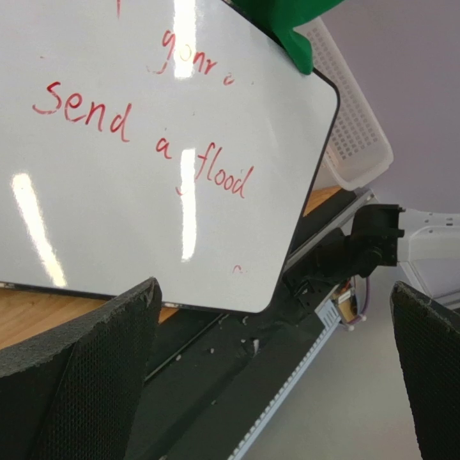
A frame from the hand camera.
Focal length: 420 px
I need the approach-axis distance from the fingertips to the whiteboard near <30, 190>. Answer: About 146 mm.
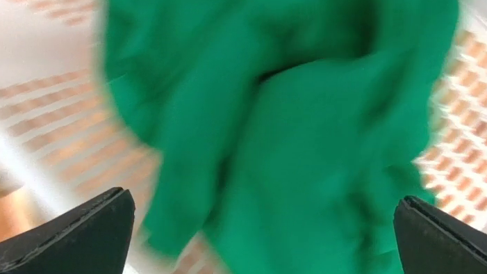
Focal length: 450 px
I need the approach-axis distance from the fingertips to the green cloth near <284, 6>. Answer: About 113 mm.
